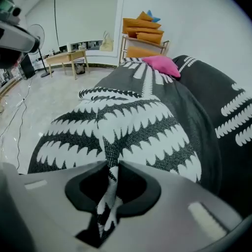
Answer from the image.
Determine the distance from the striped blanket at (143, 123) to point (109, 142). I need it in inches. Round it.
3 inches
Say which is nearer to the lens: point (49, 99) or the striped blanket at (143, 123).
The striped blanket at (143, 123)
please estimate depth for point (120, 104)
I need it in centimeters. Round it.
14 centimeters
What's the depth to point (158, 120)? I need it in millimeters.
138 millimeters
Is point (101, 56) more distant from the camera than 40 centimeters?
Yes
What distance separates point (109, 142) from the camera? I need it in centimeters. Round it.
11 centimeters
